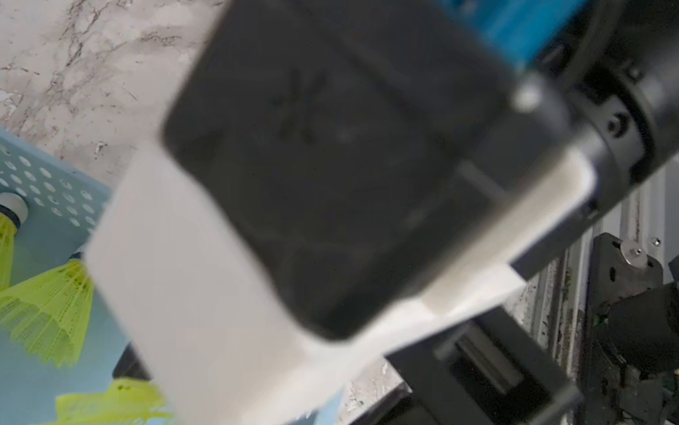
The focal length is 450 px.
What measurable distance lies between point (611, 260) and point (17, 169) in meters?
0.538

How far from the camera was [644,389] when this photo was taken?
0.419 m

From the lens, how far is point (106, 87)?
38.6 centimetres

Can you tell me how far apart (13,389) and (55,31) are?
1.011 ft

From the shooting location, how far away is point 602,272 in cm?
49.4

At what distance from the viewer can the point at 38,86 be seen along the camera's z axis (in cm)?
35.9

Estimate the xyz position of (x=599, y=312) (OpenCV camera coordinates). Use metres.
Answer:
(0.227, 0.087, 0.460)

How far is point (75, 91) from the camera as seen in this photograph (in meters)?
0.371

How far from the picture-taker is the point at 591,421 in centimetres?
40.7

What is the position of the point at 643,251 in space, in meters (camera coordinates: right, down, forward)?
(0.300, 0.040, 0.532)

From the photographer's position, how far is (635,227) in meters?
0.555

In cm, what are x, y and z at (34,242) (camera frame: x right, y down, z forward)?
(-22.9, 2.1, 29.9)

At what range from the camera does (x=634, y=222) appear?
1.831 ft

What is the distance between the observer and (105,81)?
0.388 m
